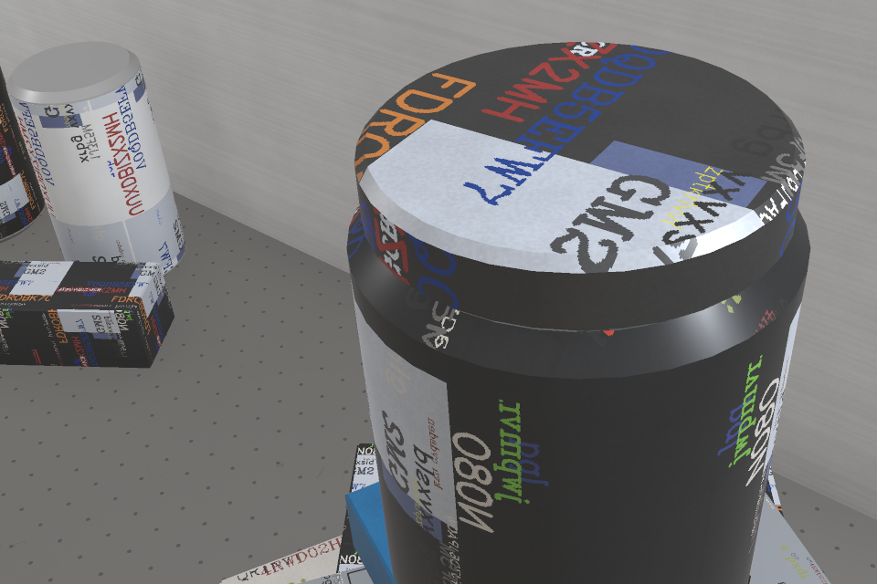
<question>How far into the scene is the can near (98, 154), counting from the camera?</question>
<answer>52.6 cm.</answer>
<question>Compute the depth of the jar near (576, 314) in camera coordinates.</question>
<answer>16.0 cm.</answer>
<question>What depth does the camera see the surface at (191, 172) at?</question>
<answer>63.6 cm.</answer>
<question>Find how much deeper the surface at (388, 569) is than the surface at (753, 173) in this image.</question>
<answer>12.5 cm.</answer>
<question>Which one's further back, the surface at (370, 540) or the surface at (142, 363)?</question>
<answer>The surface at (142, 363).</answer>
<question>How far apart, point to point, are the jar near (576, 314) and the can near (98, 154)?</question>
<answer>41.9 cm.</answer>
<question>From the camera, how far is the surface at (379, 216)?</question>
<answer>17.3 cm.</answer>
